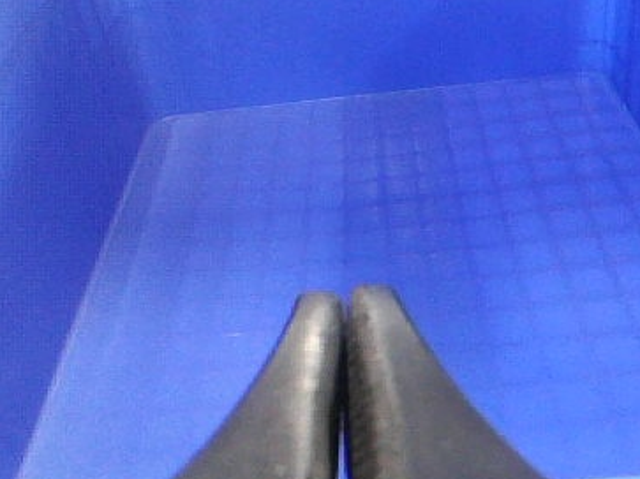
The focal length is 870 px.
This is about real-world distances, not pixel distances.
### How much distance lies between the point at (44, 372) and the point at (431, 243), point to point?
around 18.7 cm

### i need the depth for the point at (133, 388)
around 38.5 cm

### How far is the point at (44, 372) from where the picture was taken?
around 38.9 cm

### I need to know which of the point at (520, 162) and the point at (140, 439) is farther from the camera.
the point at (520, 162)

